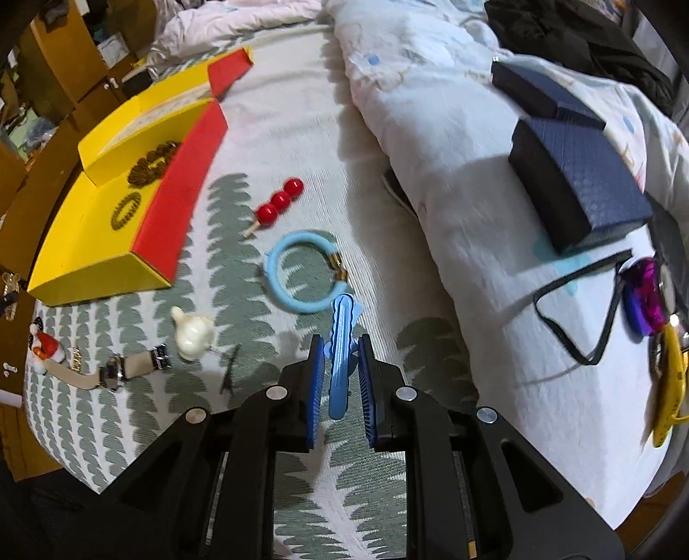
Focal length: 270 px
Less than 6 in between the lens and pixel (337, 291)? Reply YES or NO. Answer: NO
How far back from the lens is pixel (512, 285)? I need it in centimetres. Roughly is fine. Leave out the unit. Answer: 11
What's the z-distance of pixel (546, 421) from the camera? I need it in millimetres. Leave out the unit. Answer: 79
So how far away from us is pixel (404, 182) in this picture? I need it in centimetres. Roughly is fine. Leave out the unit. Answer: 20
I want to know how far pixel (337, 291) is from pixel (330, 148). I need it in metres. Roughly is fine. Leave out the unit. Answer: 0.17
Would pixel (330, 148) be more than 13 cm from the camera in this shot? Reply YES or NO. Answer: YES
